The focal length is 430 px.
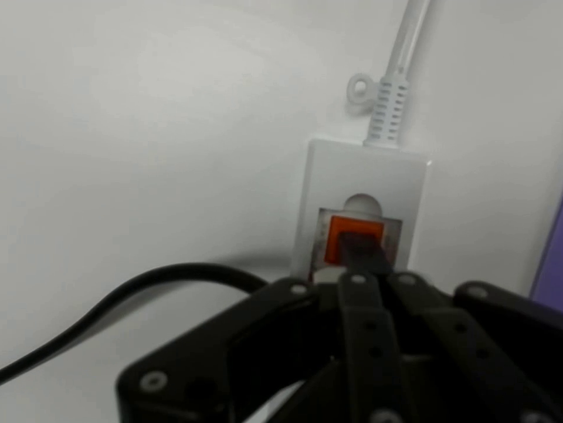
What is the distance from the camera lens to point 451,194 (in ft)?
0.673

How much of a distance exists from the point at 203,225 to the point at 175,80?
0.231 feet

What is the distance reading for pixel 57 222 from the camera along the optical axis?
0.220 m

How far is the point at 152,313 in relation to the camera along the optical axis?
8.77 inches

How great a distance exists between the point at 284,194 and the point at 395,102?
66 millimetres

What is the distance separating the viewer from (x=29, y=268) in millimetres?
224

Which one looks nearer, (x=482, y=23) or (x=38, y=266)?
(x=482, y=23)

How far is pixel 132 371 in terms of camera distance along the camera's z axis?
3.49 inches

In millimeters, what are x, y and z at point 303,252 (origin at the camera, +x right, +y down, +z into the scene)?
(9, 17, 175)

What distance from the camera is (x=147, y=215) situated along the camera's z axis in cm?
21.5

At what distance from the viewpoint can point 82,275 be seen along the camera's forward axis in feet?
0.730

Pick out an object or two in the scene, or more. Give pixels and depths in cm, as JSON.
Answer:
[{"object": "red-orange switch", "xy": [353, 225], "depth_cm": 17.0}]

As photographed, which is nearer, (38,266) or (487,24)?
(487,24)

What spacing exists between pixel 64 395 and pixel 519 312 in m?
0.230

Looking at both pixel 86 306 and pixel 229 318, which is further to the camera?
pixel 86 306

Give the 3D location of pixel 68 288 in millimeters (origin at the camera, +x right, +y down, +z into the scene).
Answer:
(-111, 40, 224)

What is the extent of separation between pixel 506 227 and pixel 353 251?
0.100 m

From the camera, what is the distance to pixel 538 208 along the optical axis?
20.3 cm
